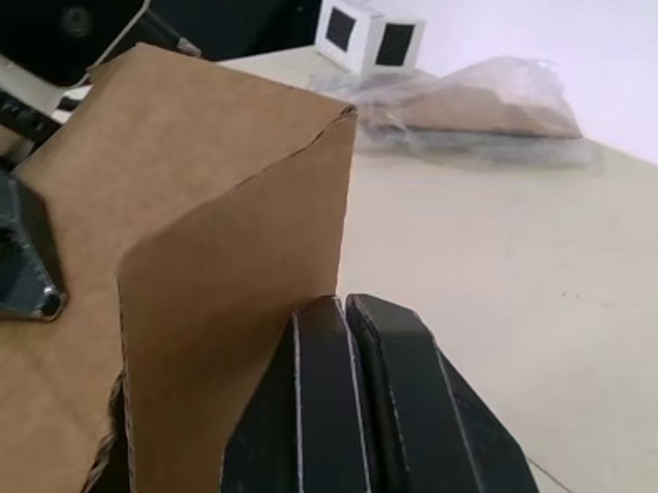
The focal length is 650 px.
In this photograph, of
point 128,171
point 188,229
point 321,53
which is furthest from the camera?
point 321,53

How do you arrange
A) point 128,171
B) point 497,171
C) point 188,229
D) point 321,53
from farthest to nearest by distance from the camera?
1. point 321,53
2. point 497,171
3. point 128,171
4. point 188,229

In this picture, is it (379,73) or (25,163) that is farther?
(379,73)

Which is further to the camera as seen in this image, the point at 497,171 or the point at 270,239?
the point at 497,171

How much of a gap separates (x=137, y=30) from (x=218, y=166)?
10.7 cm

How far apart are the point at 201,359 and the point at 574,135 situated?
1.988 ft

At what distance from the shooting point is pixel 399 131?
0.595m

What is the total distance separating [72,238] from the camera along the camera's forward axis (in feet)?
0.390

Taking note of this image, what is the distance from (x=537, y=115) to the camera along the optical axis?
2.069 feet

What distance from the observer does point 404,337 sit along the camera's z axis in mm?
80

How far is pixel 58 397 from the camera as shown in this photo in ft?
0.318

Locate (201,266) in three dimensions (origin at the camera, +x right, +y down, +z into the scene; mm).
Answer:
(-17, 3, 84)

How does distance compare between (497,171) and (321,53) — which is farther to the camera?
(321,53)

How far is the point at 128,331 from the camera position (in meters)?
0.078

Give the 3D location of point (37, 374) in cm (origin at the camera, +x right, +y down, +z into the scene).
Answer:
(-4.8, 2.1, 10.3)

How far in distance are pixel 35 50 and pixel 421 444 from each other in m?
0.150

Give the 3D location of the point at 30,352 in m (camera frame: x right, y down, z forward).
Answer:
(-0.051, 0.018, 0.107)

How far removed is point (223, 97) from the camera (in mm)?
116

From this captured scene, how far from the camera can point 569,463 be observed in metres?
0.311

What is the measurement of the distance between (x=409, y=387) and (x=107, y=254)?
62 mm

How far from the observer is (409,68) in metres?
0.805

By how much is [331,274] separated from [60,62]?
0.363 ft
